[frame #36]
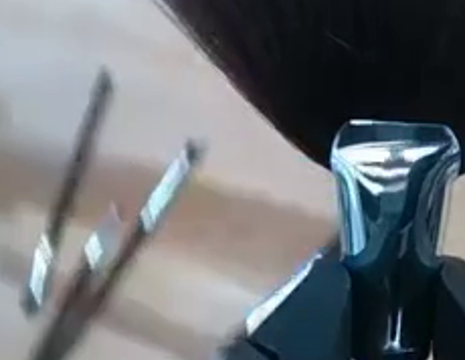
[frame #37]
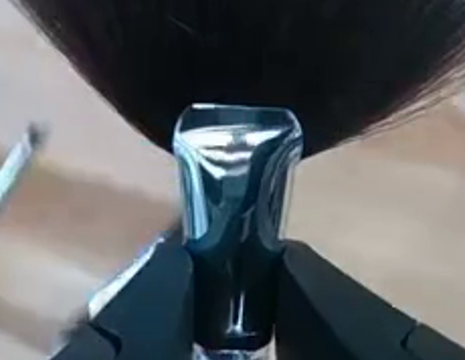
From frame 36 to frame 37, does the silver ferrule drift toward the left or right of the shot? Left
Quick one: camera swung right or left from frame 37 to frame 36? Left
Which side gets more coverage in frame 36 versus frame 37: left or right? Left
